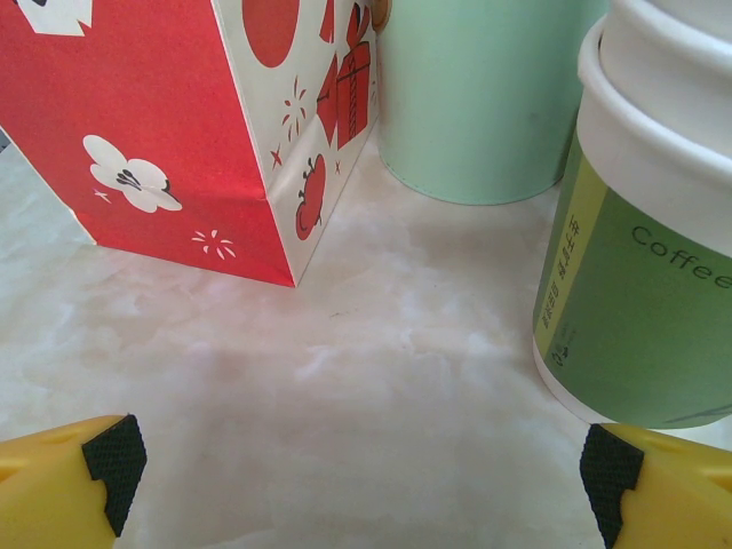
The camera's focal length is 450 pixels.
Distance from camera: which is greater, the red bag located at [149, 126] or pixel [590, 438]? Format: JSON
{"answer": "red bag located at [149, 126]"}
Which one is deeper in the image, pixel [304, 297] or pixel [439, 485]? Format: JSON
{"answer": "pixel [304, 297]"}
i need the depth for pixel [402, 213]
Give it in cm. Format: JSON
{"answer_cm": 22.3}
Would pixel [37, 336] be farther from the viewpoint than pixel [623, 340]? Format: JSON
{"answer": true}
